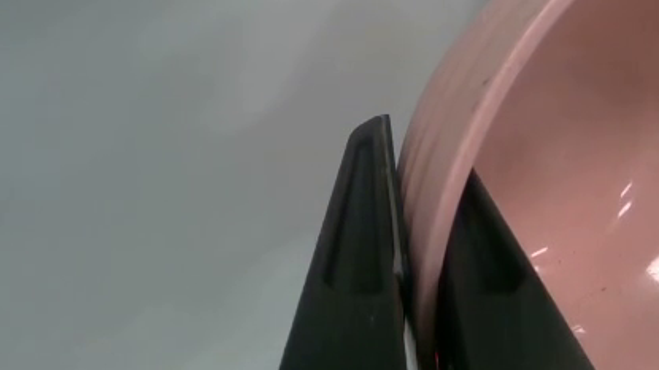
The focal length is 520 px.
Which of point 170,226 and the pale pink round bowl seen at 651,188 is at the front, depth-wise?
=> The pale pink round bowl seen at 651,188.
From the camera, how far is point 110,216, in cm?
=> ~17.5 cm.
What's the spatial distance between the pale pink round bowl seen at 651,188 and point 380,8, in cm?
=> ~11.2 cm.
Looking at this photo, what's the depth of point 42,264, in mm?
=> ~171 mm.
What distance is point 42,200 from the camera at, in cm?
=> ~15.5 cm.
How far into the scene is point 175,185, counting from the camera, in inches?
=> ~7.3 in.
